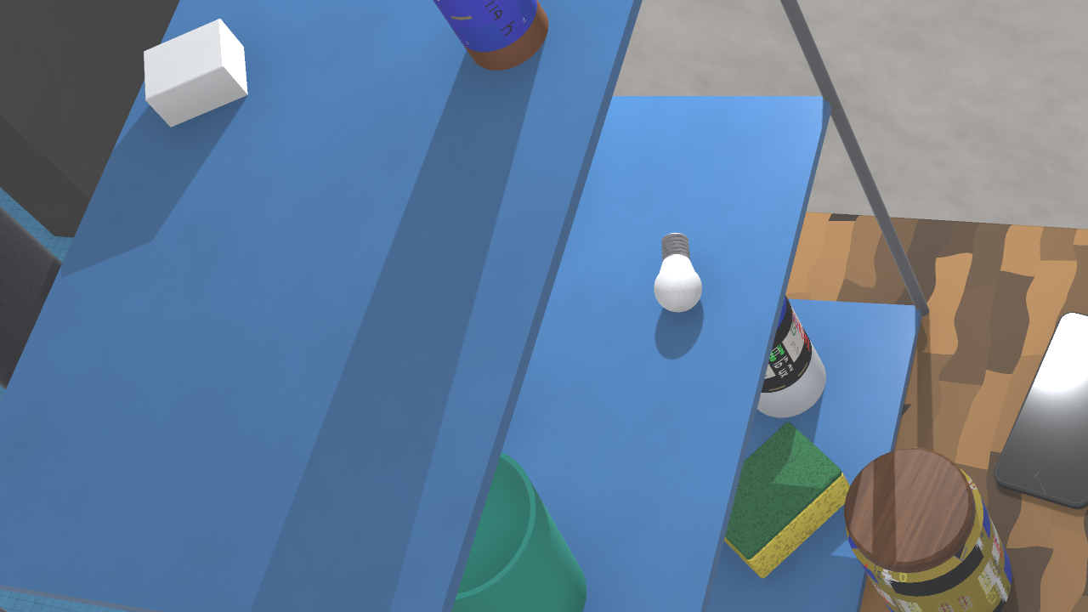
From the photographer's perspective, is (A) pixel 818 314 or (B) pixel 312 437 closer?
(B) pixel 312 437

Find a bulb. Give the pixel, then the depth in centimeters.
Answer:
(677, 275), 107.9 centimeters

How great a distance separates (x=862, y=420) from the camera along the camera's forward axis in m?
1.315

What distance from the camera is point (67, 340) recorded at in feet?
2.980

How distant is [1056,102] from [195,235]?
97.7cm

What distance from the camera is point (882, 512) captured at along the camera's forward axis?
1142 mm

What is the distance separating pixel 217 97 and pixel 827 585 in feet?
1.867

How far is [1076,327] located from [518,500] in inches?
19.34

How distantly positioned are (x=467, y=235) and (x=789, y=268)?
308 mm

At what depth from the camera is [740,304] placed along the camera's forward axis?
1.086 m

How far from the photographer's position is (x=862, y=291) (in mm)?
1380

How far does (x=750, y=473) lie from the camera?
4.204ft

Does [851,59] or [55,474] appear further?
[851,59]

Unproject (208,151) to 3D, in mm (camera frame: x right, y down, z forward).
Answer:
(-173, -80, 939)

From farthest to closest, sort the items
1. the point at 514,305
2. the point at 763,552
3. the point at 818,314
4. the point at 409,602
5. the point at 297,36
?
the point at 818,314 > the point at 763,552 > the point at 297,36 > the point at 514,305 > the point at 409,602

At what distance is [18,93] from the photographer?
281.0 centimetres

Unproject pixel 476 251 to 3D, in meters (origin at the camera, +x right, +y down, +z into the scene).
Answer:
(-0.031, -0.025, 0.835)

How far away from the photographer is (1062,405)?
4.138 feet

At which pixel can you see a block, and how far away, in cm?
[195, 73], 93.5 cm
